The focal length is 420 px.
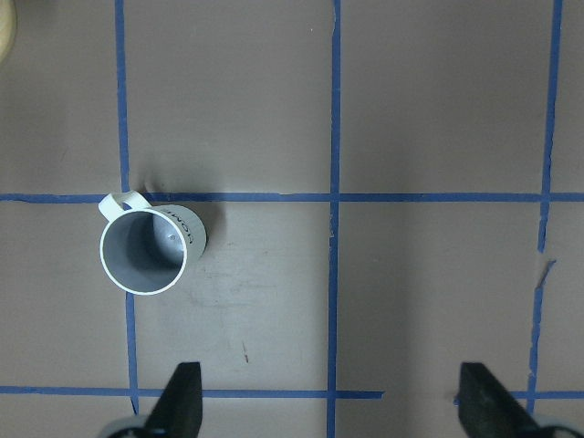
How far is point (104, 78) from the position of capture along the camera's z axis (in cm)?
47.4

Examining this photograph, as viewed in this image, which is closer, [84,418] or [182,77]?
[182,77]

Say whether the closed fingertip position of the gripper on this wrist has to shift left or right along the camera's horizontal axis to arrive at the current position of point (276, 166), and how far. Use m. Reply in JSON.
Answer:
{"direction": "left", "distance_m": 0.033}

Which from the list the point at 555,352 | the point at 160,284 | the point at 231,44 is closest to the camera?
the point at 160,284

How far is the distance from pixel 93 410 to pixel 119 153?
315 mm

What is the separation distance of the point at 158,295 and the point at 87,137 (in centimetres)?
19.9

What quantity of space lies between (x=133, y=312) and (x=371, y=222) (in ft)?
0.989

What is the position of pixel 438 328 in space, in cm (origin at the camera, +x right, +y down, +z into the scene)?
(17.0, 12.8, 50.1)

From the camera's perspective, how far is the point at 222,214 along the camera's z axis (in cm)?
49.0

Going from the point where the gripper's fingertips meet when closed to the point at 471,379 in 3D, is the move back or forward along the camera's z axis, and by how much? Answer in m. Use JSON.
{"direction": "back", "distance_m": 0.025}

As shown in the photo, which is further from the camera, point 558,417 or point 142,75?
point 558,417

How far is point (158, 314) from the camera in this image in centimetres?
50.5

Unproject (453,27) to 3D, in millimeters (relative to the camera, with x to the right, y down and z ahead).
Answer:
(174, -211, 463)

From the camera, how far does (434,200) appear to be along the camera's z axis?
483 millimetres

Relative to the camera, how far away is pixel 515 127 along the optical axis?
0.473 m

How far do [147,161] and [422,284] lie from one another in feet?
1.141

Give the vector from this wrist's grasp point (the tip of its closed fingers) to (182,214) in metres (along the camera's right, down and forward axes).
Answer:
(-0.132, -0.064, 0.289)

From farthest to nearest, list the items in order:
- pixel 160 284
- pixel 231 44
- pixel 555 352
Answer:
pixel 555 352, pixel 231 44, pixel 160 284

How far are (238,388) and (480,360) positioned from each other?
0.958ft

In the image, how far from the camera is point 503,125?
0.473 metres

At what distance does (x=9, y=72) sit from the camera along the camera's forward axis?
0.474 meters

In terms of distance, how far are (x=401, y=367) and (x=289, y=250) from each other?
19.5 centimetres

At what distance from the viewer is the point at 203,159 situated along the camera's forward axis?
483 millimetres

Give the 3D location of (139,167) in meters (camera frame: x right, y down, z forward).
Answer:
(-0.178, -0.061, 0.485)

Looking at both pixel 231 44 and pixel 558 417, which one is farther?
pixel 558 417

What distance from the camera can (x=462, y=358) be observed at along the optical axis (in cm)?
50.5

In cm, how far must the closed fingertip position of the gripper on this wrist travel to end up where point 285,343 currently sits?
35.7
